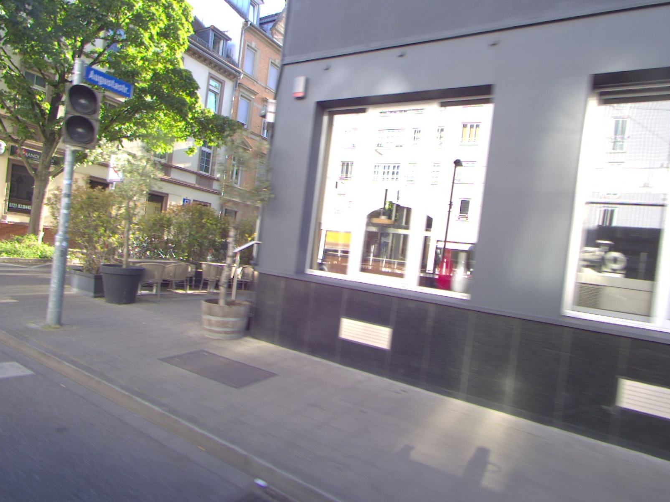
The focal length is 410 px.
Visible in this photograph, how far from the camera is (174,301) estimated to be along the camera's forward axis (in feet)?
28.9

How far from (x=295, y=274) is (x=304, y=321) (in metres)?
0.67

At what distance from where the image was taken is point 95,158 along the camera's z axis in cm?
784

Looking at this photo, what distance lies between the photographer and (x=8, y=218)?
17601 millimetres

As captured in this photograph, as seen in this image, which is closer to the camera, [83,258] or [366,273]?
[366,273]

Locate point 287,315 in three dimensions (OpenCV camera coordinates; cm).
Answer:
(-66, 86, 572)

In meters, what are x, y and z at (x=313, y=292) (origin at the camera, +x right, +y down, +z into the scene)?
(-0.29, 0.53, 5.49)

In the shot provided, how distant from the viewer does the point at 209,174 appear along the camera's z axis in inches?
1038

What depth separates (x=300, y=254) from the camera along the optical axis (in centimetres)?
581

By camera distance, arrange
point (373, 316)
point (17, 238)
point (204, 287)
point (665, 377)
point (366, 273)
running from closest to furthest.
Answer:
1. point (665, 377)
2. point (373, 316)
3. point (366, 273)
4. point (204, 287)
5. point (17, 238)

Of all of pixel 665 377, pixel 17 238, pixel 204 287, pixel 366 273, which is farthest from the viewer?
pixel 17 238

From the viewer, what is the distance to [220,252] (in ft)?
42.0

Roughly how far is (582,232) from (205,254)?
1025 centimetres

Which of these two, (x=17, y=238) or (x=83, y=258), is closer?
(x=83, y=258)

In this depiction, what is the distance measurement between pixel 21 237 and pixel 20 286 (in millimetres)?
7647

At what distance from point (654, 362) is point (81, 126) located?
692cm

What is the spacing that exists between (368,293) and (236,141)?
2785mm

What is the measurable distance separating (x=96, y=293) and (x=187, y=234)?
3298 millimetres

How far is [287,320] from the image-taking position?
5.72 meters

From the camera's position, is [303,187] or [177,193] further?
[177,193]

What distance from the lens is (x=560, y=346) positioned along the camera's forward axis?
3.96 meters

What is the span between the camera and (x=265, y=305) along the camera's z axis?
5.93 metres

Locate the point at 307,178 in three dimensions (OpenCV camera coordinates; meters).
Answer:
(-0.39, -0.97, 5.82)
